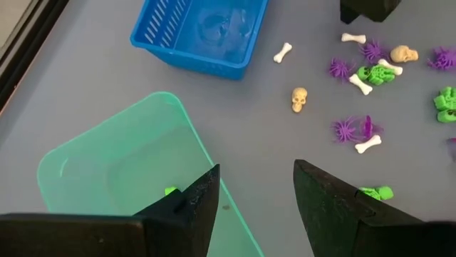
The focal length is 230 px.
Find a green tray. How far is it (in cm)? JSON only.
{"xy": [107, 173], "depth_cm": 24.0}
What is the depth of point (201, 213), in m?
0.069
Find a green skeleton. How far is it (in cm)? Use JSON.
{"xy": [377, 74], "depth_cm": 23.2}
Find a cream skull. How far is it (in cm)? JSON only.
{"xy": [300, 92], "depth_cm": 23.3}
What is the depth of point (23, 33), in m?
0.273
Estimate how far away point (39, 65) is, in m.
0.278
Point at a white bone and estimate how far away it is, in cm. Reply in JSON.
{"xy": [374, 141], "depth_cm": 22.2}
